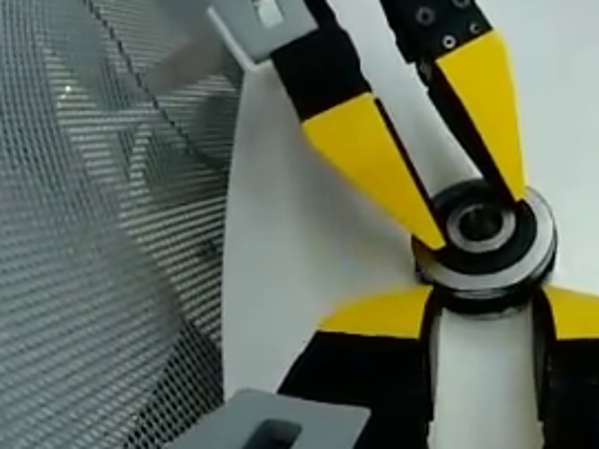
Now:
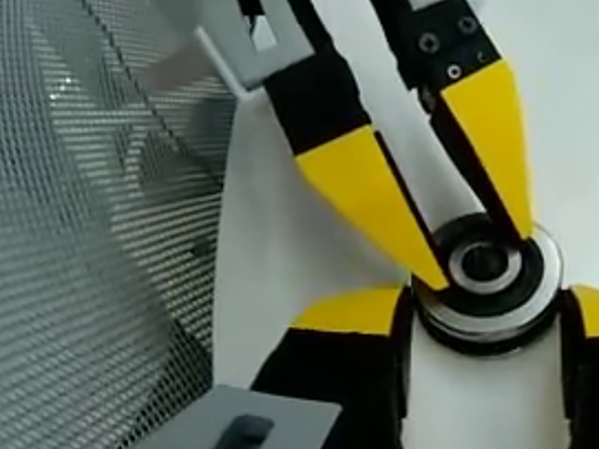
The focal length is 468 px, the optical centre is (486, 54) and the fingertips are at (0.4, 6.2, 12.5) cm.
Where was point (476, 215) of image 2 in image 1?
[473, 181]
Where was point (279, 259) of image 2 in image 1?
[287, 239]
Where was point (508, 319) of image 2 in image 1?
[502, 277]
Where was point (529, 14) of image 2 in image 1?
out of view
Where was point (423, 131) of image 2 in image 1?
[421, 100]
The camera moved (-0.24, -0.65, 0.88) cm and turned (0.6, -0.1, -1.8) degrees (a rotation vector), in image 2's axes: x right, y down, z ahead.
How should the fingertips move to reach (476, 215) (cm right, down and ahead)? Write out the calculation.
In image 1: (473, 181)
Lens distortion: too large to triangulate
Estimated depth ≈ 13.2 cm
Right of the camera ≈ -0.3 cm
Down from the camera ≈ 4.7 cm
From the fingertips = (right, down, depth) − fingertips = (-0.3, 4.7, 13.2) − (0.4, 6.2, 12.5) = (-0.7, -1.5, 0.7) cm
Would closing now pinch that exact spot? maybe
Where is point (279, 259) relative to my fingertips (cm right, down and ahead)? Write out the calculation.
In image 1: (287, 239)
Lens distortion: too large to triangulate
Estimated depth ≈ 14.2 cm
Right of the camera ≈ -7.3 cm
Down from the camera ≈ 7.2 cm
From the fingertips = (right, down, depth) − fingertips = (-7.3, 7.2, 14.2) − (0.4, 6.2, 12.5) = (-7.7, 1.0, 1.7) cm
Would closing now pinch that exact spot? no
